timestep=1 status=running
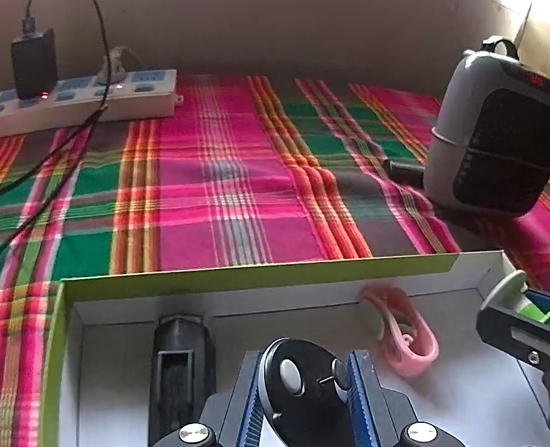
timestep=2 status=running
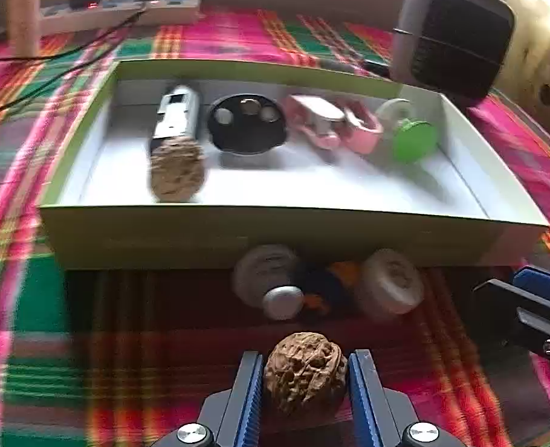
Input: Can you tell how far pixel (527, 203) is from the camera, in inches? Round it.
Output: Somewhere near 7 inches.
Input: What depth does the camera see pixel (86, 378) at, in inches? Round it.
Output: It's 4 inches away.
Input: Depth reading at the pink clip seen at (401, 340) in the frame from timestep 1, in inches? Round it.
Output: That's 6 inches.
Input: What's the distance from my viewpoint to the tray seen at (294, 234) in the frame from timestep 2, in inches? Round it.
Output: The depth is 6 inches.
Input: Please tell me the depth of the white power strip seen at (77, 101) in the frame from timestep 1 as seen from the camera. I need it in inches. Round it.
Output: Maybe 12 inches.
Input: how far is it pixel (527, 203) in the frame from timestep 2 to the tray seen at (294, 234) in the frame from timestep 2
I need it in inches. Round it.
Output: The distance is about 6 inches.
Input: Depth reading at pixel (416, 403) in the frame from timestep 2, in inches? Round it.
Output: 5 inches.
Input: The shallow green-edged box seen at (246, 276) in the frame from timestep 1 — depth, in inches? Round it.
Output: About 7 inches.
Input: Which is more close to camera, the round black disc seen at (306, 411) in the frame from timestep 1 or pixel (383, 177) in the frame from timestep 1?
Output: That's the round black disc seen at (306, 411) in the frame from timestep 1.
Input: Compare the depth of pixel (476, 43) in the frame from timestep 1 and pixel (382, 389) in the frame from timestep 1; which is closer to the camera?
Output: Pixel (382, 389) in the frame from timestep 1 is in front.
